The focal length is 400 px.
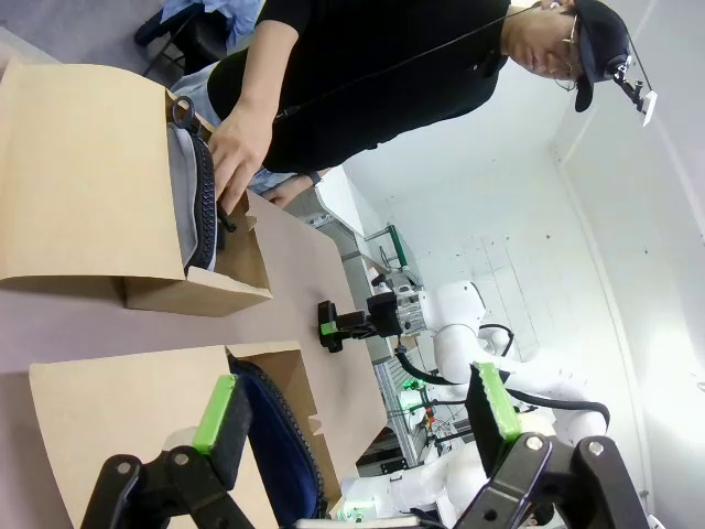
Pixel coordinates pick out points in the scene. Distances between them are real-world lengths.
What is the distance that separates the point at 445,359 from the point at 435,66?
1.861ft

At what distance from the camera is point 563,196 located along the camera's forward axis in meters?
3.172

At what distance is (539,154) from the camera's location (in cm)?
328.5

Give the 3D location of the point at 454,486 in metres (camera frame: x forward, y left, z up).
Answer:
(0.906, -0.264, -0.558)

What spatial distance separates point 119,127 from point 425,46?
51.4cm

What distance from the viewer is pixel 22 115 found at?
0.827 ft

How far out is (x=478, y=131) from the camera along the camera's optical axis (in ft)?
9.412

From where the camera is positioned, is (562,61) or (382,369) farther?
(382,369)

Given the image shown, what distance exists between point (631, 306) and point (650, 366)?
1.646ft

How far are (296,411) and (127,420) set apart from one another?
304mm

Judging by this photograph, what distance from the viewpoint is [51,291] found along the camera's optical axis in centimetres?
27.8

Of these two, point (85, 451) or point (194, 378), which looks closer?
point (85, 451)

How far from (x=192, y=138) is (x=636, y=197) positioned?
285.1cm

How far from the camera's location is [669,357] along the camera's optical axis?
2.173 m

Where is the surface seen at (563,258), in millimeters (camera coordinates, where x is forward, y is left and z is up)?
(3081, -1798, 102)

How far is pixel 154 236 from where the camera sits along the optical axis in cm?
33.0

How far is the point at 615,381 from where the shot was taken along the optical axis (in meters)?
2.755

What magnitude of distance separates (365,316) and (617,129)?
2.526 metres

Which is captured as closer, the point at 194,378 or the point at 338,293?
the point at 194,378

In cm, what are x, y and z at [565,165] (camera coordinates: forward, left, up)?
(312.9, -189.9, 93.0)

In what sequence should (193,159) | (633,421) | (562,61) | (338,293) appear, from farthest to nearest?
(633,421) > (338,293) > (562,61) > (193,159)

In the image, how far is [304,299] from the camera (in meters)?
0.843

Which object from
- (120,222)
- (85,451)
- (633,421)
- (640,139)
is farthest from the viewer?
(633,421)
